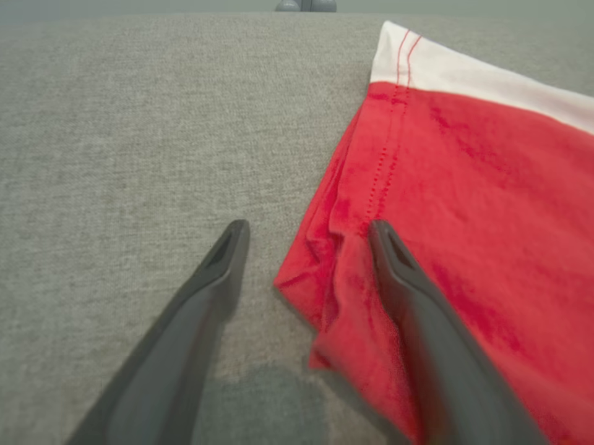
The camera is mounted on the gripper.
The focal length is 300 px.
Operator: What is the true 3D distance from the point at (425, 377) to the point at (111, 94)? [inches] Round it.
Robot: 6 in
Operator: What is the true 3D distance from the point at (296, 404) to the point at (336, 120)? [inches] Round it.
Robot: 4 in
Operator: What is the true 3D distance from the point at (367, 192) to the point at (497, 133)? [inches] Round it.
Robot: 3 in
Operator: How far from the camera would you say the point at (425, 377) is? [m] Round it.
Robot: 0.07 m
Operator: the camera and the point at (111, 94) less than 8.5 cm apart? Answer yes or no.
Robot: no
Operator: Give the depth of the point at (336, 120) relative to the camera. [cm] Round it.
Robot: 13 cm
